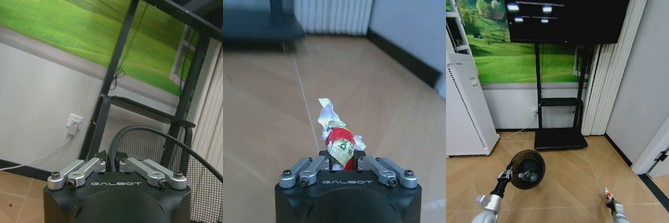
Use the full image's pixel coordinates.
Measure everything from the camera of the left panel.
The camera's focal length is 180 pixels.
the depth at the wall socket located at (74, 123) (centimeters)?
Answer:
108.6 cm
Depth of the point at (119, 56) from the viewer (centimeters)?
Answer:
102.7 cm
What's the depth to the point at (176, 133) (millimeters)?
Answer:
1167 mm
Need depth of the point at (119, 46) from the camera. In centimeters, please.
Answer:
102.5 cm
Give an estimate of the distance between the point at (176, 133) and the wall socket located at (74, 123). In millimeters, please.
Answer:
631 mm
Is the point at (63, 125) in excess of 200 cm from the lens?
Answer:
No
